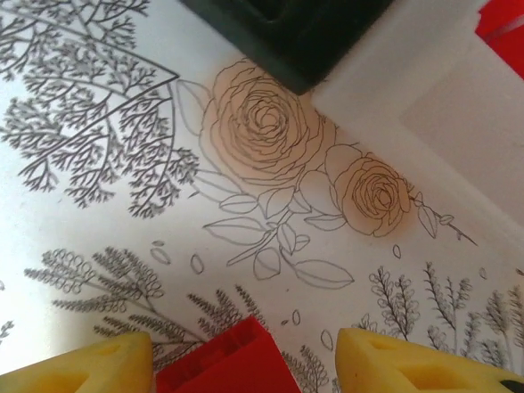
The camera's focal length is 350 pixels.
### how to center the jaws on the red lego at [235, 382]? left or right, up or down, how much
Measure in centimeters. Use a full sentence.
Along its own axes, the gripper should go toward the red lego at [235, 382] by 0.3 cm to the left and 0.3 cm down.

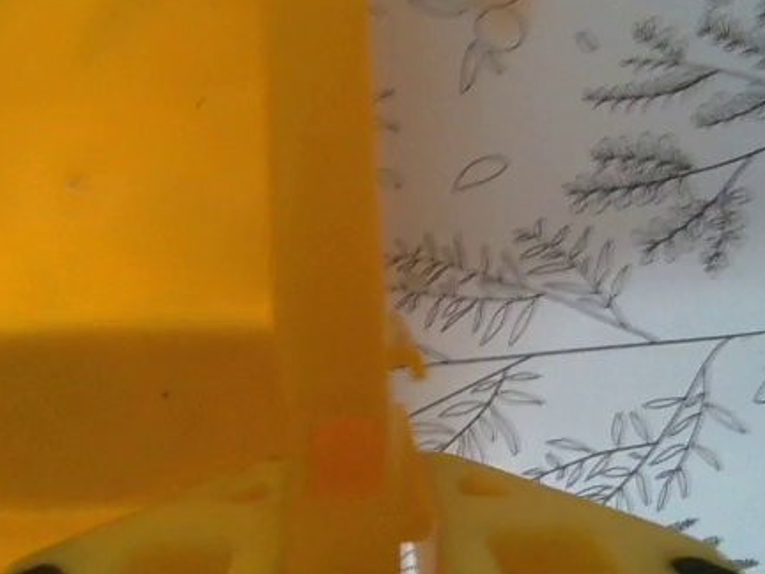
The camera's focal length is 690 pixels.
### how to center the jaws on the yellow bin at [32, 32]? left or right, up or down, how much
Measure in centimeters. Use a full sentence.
Along its own axes, the gripper should go toward the yellow bin by 6.6 cm to the left and 4.8 cm up.

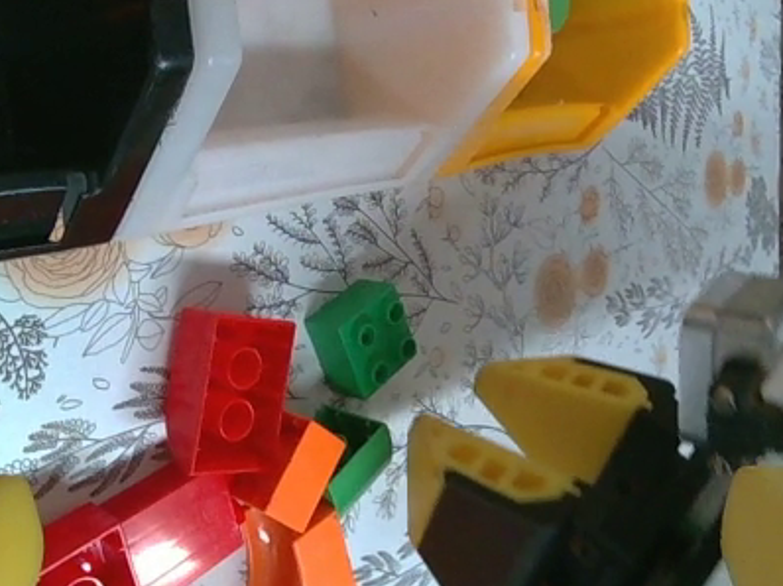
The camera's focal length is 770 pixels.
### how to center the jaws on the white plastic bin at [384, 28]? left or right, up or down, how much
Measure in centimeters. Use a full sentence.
Along its own axes, the gripper should go toward the white plastic bin at [384, 28] by 0.4 cm to the right and 1.7 cm up.

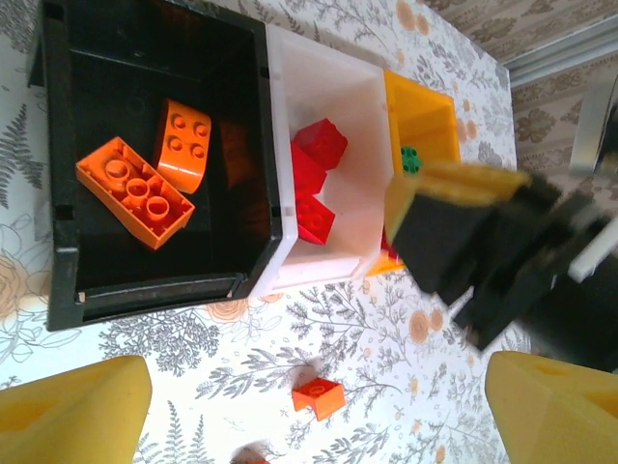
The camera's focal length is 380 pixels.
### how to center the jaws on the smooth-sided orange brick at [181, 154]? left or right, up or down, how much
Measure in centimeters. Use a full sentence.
Along its own axes, the gripper should go toward the smooth-sided orange brick at [181, 154] by 9.2 cm to the left and 0.8 cm up.

